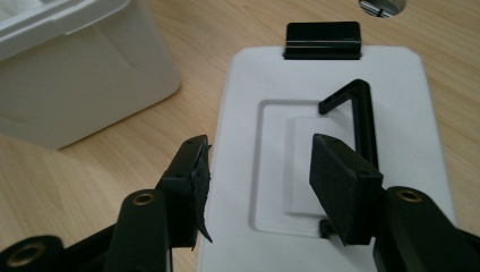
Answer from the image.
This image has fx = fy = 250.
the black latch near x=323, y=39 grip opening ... 3.5 cm.
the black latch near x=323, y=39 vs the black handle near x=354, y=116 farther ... The black latch.
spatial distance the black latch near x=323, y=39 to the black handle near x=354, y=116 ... 9.6 cm.
